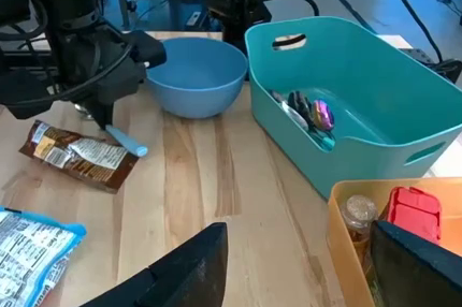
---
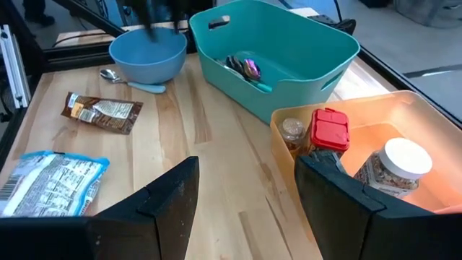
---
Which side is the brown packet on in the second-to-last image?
Left.
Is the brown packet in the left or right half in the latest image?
Left.
